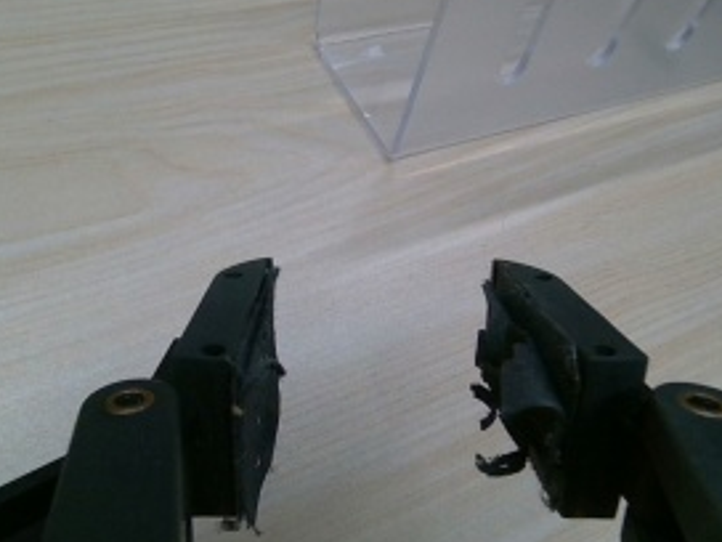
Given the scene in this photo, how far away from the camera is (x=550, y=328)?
8.3 centimetres

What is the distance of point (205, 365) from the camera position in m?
0.07

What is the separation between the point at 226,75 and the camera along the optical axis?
0.21 meters

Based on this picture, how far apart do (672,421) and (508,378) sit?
2.5 centimetres

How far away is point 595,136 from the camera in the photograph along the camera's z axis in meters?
0.23

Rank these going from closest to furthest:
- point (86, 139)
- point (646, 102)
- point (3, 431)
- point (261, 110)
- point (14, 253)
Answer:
point (3, 431) → point (14, 253) → point (86, 139) → point (261, 110) → point (646, 102)

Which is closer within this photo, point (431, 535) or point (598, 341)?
point (598, 341)

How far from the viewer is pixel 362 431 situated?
0.477 feet

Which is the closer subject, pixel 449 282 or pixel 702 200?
pixel 449 282

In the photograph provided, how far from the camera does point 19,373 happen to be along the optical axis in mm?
137

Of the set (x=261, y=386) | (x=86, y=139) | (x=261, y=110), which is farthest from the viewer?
(x=261, y=110)

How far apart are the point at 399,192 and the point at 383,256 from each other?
0.088ft

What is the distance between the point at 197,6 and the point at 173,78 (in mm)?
44

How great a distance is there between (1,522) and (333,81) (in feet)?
0.61

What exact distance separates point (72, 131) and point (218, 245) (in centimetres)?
6.4

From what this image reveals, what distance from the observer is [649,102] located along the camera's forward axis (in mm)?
245

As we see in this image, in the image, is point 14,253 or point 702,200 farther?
point 702,200

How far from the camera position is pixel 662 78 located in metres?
0.23

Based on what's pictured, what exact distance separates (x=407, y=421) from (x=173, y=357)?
88 millimetres

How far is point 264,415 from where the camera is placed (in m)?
0.09

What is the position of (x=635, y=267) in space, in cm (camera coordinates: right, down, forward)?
(9.0, -0.1, 19.4)

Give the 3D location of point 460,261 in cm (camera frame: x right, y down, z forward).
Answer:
(3.1, -0.3, 18.1)

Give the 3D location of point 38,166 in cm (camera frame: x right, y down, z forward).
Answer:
(-9.9, -3.2, 17.1)
